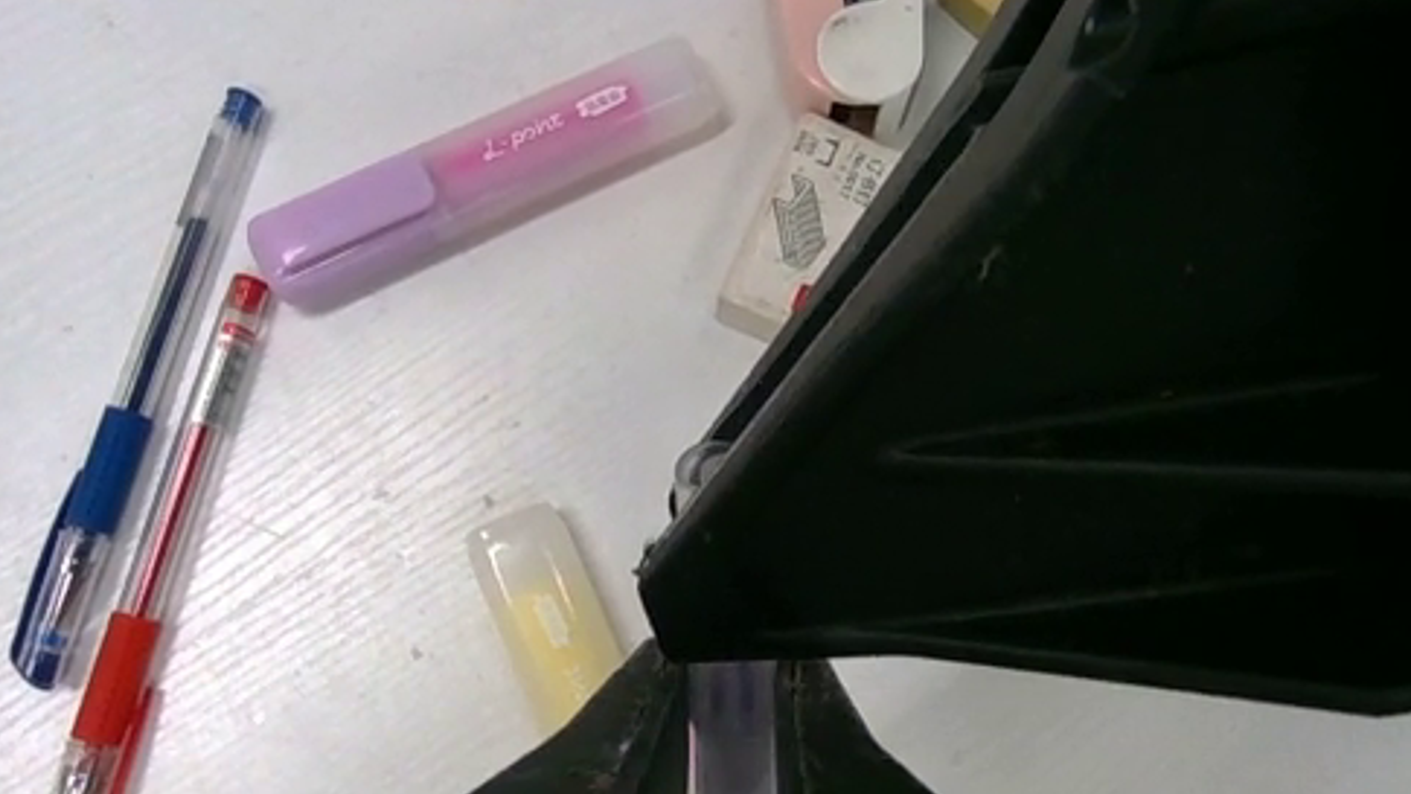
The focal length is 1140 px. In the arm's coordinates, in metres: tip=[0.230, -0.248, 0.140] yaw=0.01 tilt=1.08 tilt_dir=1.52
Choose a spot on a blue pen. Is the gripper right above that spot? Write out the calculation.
Blue pen: pixel (88, 519)
Where the gripper would land: (728, 667)
Error right in the image ≈ -0.136 m
Error up in the image ≈ 0.041 m
Image right, in the arm's axes = (cos(yaw), sin(yaw)) = (cos(0.01), sin(0.01)) = (1.000, 0.010)
Image up, in the arm's axes = (-sin(yaw), cos(yaw)) = (-0.010, 1.000)
Move = error right * image right + error up * image up = -0.136 * (1.000, 0.010) + 0.041 * (-0.010, 1.000) = (-0.136, 0.040) m
Target = tip + move = (0.230, -0.248) + (-0.136, 0.040) = (0.094, -0.208) m
Length of the move = sqrt((-0.136)^2 + 0.040^2) = 0.142 m
Lined up (within 0.02 m)? 0.142 >= 0.02, so no
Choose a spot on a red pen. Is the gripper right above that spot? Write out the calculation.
Red pen: pixel (120, 693)
Where the gripper would land: (728, 667)
Error right in the image ≈ -0.126 m
Error up in the image ≈ 0.002 m
Image right, in the arm's axes = (cos(yaw), sin(yaw)) = (cos(0.01), sin(0.01)) = (1.000, 0.010)
Image up, in the arm's axes = (-sin(yaw), cos(yaw)) = (-0.010, 1.000)
Move = error right * image right + error up * image up = -0.126 * (1.000, 0.010) + 0.002 * (-0.010, 1.000) = (-0.126, 0.001) m
Target = tip + move = (0.230, -0.248) + (-0.126, 0.001) = (0.104, -0.247) m
Length of the move = sqrt((-0.126)^2 + 0.001^2) = 0.126 m
Lined up (within 0.02 m)? 0.126 >= 0.02, so no
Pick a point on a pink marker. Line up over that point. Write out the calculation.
Pink marker: pixel (338, 242)
Where the gripper would land: (728, 667)
Error right in the image ≈ -0.083 m
Error up in the image ≈ 0.106 m
Image right, in the arm's axes = (cos(yaw), sin(yaw)) = (cos(0.01), sin(0.01)) = (1.000, 0.010)
Image up, in the arm's axes = (-sin(yaw), cos(yaw)) = (-0.010, 1.000)
Move = error right * image right + error up * image up = -0.083 * (1.000, 0.010) + 0.106 * (-0.010, 1.000) = (-0.084, 0.105) m
Target = tip + move = (0.230, -0.248) + (-0.084, 0.105) = (0.146, -0.143) m
Length of the move = sqrt((-0.084)^2 + 0.105^2) = 0.134 m
Lined up to begin with (within 0.02 m)? 0.134 >= 0.02, so no
